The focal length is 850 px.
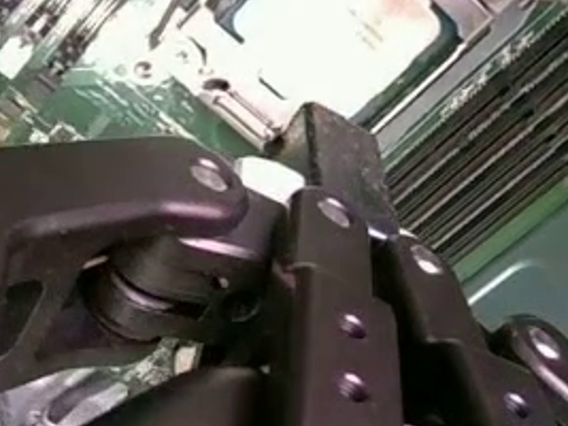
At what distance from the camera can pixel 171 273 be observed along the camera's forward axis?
113 mm

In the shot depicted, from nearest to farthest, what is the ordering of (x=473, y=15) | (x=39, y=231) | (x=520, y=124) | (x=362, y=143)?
1. (x=39, y=231)
2. (x=362, y=143)
3. (x=473, y=15)
4. (x=520, y=124)

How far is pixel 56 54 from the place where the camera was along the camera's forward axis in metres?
0.229

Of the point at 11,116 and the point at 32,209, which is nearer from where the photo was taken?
the point at 32,209

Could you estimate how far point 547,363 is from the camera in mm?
119

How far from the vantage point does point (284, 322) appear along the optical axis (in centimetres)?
9.5

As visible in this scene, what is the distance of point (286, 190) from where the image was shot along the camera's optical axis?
135 mm

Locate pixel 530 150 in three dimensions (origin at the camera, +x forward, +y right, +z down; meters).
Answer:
(0.246, 0.071, -0.018)

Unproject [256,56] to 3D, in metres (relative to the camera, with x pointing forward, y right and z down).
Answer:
(0.227, -0.007, -0.042)

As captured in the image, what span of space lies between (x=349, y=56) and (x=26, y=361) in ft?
0.481

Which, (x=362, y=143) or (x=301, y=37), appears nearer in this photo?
(x=362, y=143)

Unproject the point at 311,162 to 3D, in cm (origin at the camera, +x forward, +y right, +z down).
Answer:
(14.6, 0.5, -0.9)

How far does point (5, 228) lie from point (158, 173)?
0.028 meters

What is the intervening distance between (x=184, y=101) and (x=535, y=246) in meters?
0.114

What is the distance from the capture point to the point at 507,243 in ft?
0.861

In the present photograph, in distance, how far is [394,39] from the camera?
0.733 feet

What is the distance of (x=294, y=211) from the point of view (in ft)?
0.402

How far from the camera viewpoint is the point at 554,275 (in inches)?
9.66

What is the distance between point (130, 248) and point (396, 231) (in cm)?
4.7

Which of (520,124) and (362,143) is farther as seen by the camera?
(520,124)

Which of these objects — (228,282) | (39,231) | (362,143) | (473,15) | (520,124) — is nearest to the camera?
(39,231)

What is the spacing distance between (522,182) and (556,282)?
31 millimetres

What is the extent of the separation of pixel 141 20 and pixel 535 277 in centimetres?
13.5
